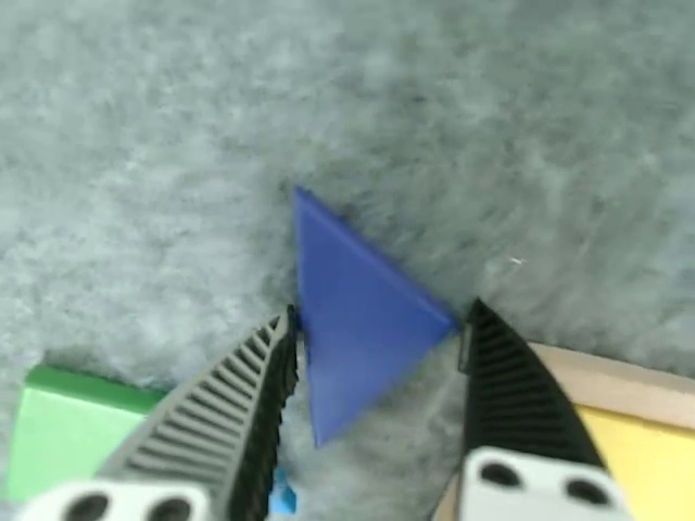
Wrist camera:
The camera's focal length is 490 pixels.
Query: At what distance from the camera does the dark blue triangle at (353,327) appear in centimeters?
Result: 11.4
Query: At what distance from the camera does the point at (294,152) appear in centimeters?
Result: 10.4
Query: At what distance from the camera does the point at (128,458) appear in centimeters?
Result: 7.8
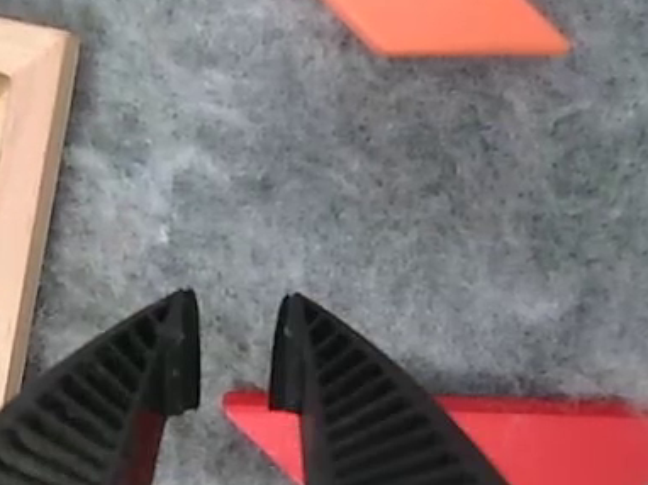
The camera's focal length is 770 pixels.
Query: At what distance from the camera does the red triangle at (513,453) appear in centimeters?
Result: 15.9
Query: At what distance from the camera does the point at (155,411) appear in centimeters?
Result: 10.5
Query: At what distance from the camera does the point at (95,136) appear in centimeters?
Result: 15.1
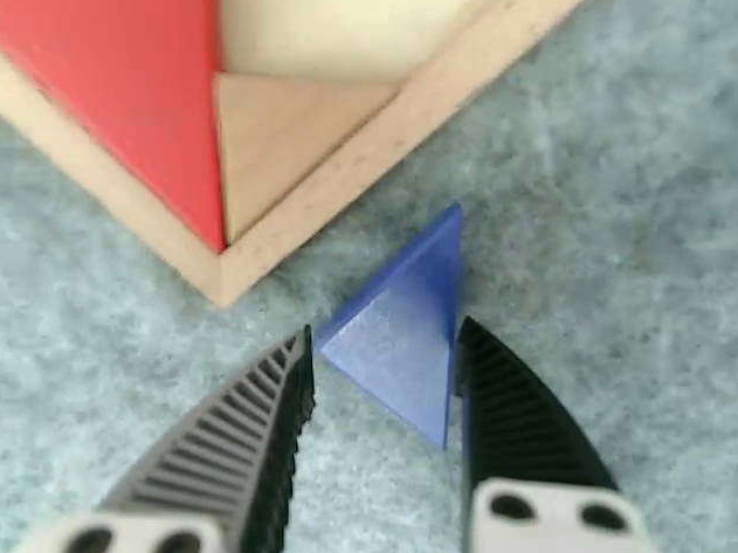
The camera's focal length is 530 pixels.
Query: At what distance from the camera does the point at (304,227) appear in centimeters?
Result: 11.2
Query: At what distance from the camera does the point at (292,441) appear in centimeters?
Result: 10.3
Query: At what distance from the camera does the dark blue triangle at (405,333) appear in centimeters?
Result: 12.0
